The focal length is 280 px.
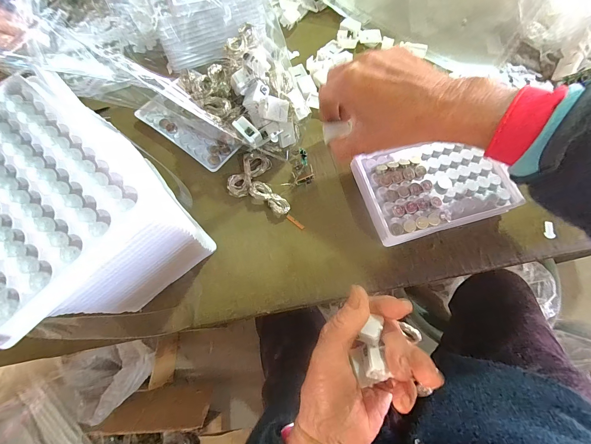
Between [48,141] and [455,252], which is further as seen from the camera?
[455,252]

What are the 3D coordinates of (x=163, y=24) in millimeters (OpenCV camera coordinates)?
(-150, -224, 313)

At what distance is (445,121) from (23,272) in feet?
0.832

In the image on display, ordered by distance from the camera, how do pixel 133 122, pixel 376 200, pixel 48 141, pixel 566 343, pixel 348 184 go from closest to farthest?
pixel 48 141 < pixel 376 200 < pixel 348 184 < pixel 133 122 < pixel 566 343

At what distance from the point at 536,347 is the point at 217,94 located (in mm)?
542

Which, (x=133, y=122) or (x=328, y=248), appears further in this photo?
(x=133, y=122)

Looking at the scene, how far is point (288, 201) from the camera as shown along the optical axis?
11.19 inches

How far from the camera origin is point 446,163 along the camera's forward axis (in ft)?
0.884

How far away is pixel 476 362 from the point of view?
15.18 inches

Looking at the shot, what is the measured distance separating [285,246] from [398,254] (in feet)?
0.350

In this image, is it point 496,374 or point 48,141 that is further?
point 496,374

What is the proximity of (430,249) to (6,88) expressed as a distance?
0.333 meters

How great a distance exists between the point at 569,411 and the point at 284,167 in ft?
1.455

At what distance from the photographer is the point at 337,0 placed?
15.00 inches

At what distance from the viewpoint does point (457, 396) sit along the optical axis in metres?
0.344

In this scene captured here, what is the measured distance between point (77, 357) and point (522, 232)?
102.8 cm

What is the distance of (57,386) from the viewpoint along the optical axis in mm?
703

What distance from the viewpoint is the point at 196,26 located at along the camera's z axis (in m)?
0.328

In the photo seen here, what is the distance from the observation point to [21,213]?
0.138m

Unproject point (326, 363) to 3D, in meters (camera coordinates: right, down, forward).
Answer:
(0.022, 0.098, 0.190)

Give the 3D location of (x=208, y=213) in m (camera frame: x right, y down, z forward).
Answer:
(-0.090, -0.009, 0.286)

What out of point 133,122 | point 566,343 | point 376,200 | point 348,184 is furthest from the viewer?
point 566,343

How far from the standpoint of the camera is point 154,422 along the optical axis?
779 mm
